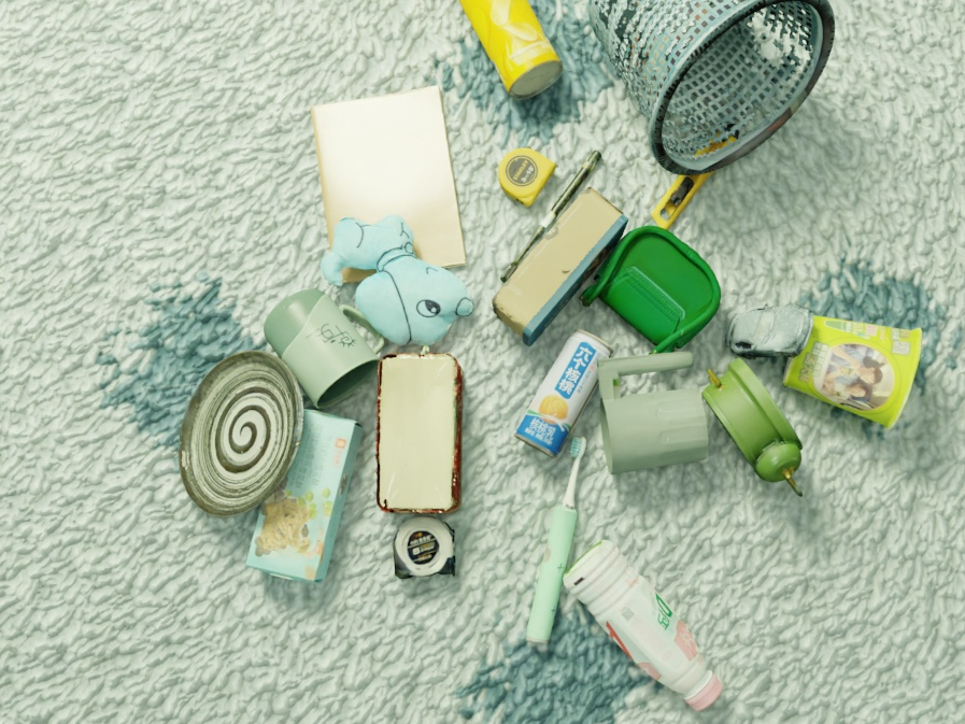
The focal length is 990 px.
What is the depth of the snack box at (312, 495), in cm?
104.3
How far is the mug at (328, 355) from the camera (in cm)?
105.6
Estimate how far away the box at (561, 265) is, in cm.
106.2
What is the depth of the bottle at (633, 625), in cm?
102.7
